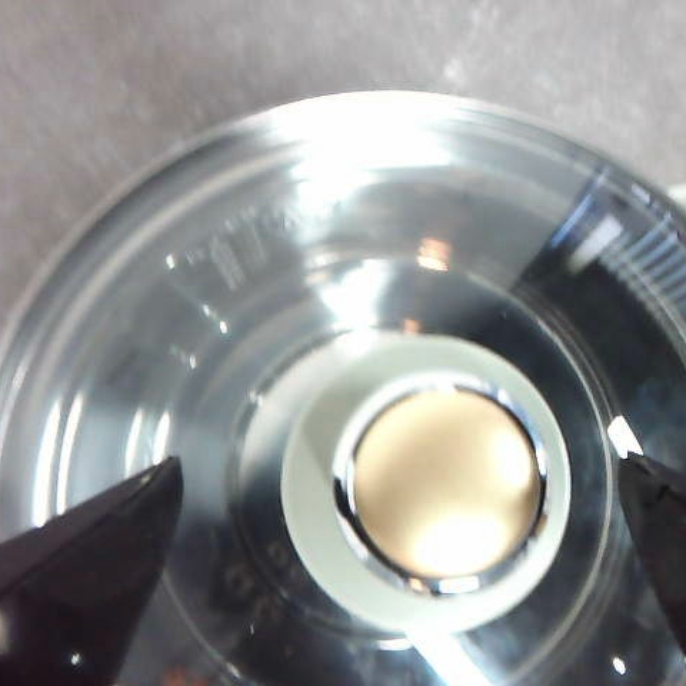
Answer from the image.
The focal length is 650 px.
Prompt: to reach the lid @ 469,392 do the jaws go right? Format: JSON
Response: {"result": true}

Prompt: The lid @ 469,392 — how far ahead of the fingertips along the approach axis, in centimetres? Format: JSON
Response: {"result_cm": 1.5}

